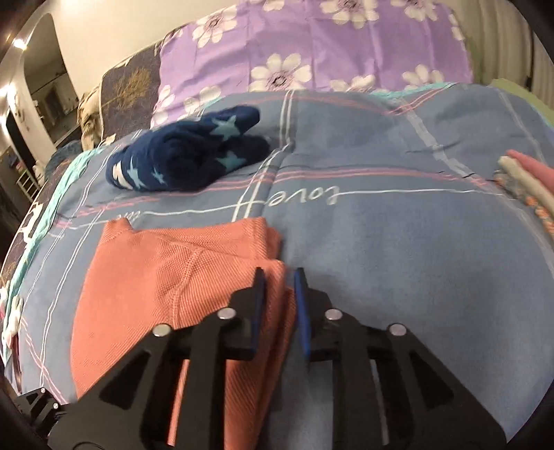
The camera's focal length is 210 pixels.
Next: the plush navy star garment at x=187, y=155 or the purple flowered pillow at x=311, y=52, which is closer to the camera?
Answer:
The plush navy star garment
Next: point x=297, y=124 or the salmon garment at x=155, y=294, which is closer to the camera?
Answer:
The salmon garment at x=155, y=294
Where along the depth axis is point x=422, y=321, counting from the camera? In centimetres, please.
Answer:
9.5 cm
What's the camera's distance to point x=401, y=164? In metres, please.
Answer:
0.247 m
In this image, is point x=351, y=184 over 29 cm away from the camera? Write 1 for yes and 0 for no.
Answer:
0
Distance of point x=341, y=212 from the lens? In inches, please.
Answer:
6.7 in
